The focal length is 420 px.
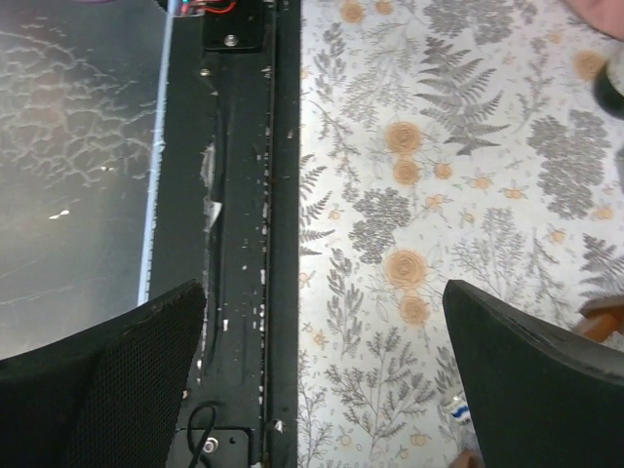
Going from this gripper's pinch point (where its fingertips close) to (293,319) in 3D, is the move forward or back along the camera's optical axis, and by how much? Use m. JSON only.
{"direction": "forward", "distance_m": 0.279}

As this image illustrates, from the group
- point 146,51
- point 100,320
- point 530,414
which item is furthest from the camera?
point 146,51

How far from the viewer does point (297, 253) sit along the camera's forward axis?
1.455 feet

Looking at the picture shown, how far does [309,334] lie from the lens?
0.42 meters

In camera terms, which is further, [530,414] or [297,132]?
[297,132]

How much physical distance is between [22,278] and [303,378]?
1.021 feet

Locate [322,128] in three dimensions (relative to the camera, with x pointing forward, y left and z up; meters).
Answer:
(0.474, -0.012, 0.118)

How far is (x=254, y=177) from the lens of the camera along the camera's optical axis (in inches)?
18.26

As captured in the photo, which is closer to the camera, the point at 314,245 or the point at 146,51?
the point at 314,245

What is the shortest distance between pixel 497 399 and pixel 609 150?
0.46m

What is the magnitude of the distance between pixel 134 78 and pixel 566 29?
0.52 metres

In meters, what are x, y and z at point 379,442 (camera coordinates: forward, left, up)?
(0.389, -0.064, -0.195)

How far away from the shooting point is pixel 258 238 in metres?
0.45

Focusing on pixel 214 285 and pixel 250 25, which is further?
pixel 250 25

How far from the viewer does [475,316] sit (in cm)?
11.9

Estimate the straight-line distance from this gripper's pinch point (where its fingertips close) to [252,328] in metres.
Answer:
0.29

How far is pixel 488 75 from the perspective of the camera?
0.48 meters

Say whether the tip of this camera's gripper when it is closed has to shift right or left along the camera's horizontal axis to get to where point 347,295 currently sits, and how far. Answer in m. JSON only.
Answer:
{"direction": "right", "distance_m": 0.031}

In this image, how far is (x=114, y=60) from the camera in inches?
20.04

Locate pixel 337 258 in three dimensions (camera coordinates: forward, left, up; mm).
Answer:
(435, -27, -26)

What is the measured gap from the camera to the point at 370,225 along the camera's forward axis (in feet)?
1.45

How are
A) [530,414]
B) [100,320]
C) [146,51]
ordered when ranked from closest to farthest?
1. [530,414]
2. [100,320]
3. [146,51]

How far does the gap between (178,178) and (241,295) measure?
0.15 m

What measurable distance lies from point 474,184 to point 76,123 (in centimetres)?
45.2

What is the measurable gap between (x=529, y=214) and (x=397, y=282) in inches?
6.29

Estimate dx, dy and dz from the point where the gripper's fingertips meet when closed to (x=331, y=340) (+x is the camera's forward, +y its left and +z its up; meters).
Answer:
(0.266, -0.015, -0.085)

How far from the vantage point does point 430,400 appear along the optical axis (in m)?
0.40
